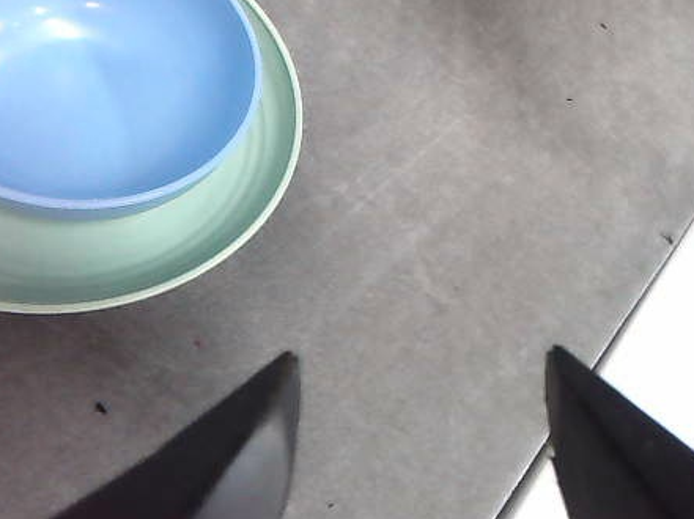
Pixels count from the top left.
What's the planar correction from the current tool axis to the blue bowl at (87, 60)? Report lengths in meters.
left by 0.141 m; up by 0.021 m

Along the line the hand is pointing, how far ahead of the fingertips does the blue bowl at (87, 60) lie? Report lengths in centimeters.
19.3 cm

